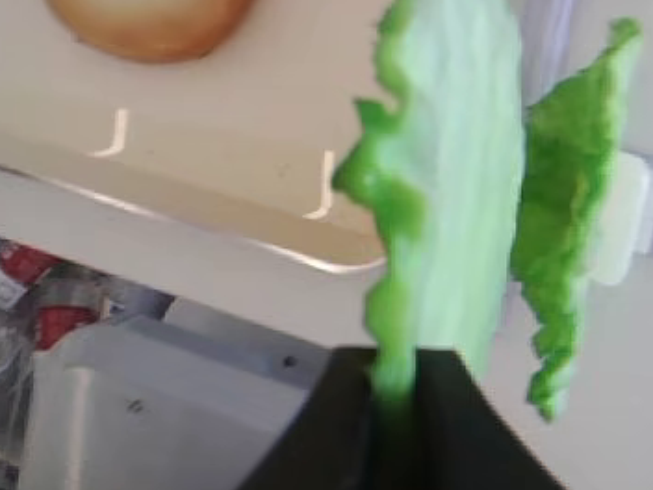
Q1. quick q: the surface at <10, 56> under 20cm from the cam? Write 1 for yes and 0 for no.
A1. 0

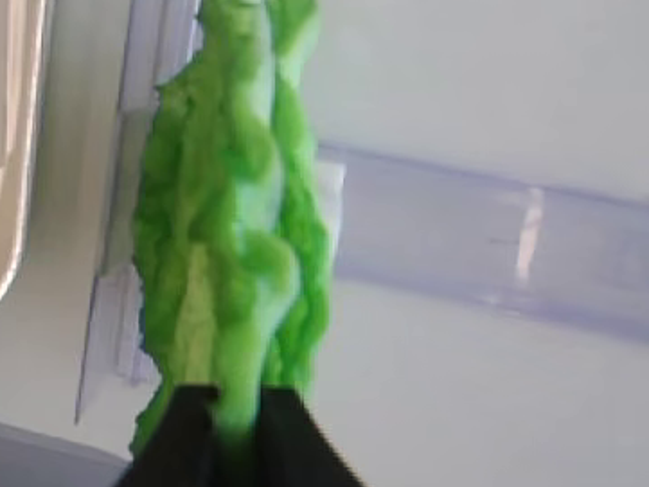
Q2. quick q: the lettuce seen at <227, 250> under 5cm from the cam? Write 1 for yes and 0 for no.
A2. 0

